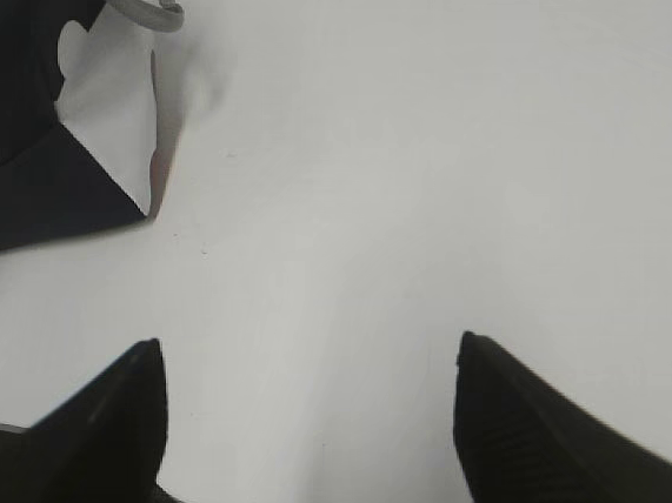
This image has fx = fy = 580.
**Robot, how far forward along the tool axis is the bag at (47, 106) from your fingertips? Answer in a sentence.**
The forward distance from the fingertips along the approach axis to the bag at (47, 106) is 263mm.

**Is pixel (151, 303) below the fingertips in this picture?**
No.

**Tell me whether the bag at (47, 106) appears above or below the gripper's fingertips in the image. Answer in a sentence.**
The bag at (47, 106) appears above the gripper's fingertips in the image.

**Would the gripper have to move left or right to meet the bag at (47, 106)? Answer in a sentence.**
To bring the tool in line with the bag at (47, 106), nudge it left.

